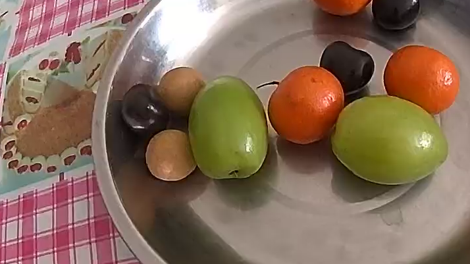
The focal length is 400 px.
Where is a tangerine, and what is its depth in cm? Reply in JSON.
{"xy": [305, 106], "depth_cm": 17.1}
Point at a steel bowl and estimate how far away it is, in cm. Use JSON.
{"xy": [298, 251], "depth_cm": 18.0}
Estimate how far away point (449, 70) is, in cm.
16.8
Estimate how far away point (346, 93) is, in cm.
20.1
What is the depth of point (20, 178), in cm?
22.0
